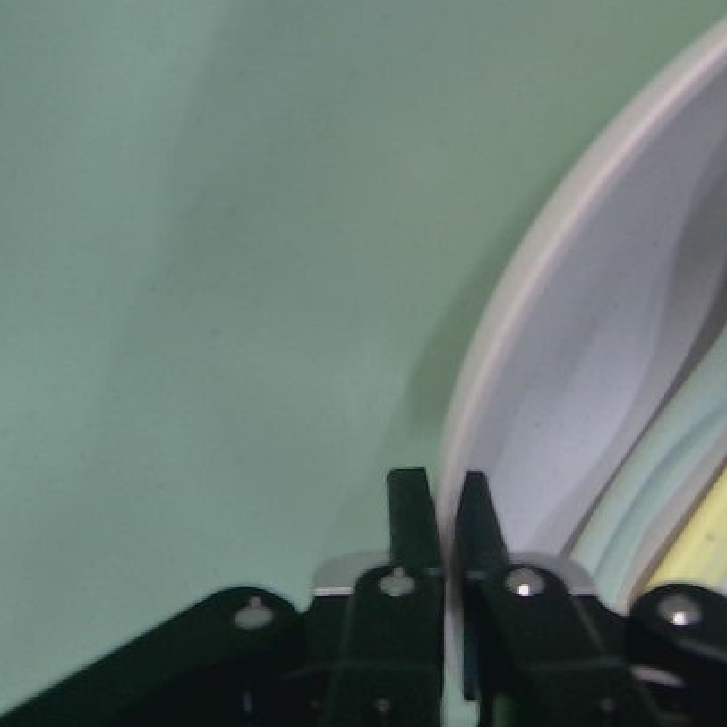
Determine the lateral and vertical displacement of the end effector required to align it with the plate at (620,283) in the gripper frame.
Right by 0.038 metres, up by 0.043 metres.
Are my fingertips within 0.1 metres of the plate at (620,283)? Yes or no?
Yes.
